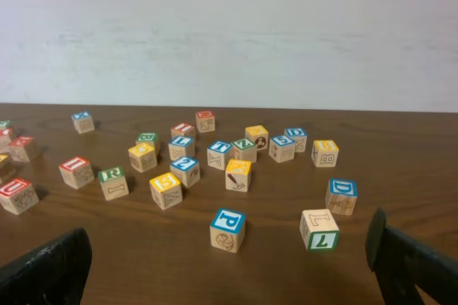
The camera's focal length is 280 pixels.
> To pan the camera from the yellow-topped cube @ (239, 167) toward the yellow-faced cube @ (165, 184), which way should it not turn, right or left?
right
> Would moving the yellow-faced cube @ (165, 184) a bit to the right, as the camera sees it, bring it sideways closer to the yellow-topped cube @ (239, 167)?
yes
